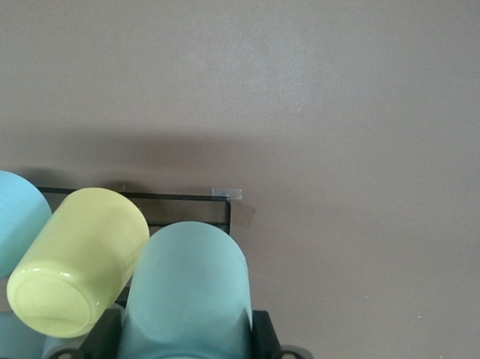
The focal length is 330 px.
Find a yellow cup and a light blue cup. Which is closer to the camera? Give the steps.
Yellow cup: at (76, 268), depth ≈ 18.5 cm
Light blue cup: at (184, 357), depth ≈ 11.7 cm
Compare the depths: 11.7 < 18.5
Closer to the camera: light blue cup
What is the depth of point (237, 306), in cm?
14.7
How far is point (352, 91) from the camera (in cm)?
30.2
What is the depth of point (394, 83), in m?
0.300
